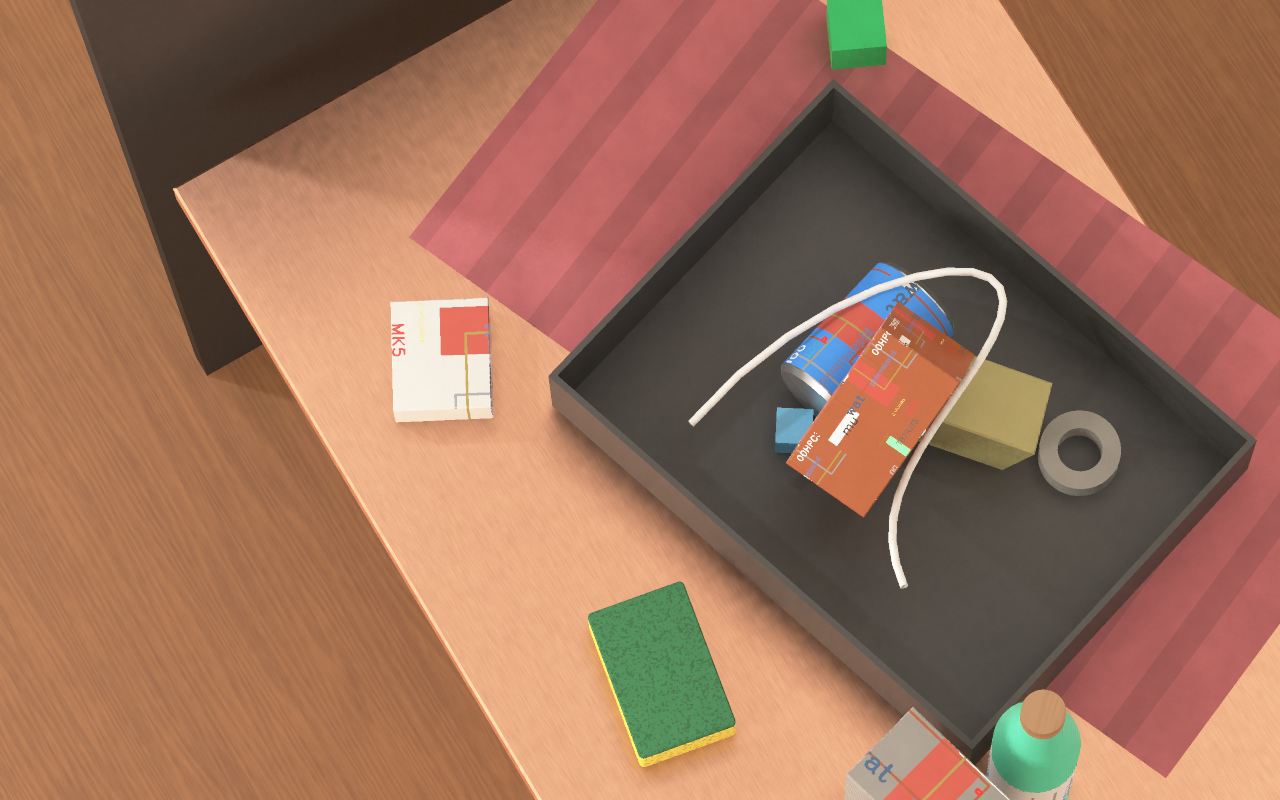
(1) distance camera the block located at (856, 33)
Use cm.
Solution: Roughly 388 centimetres.
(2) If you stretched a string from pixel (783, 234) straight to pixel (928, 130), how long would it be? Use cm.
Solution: Somewhere around 13 centimetres.
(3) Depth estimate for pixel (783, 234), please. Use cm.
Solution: That's 387 centimetres.
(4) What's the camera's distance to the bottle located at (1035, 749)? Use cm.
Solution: The camera is 358 centimetres from the bottle located at (1035, 749).
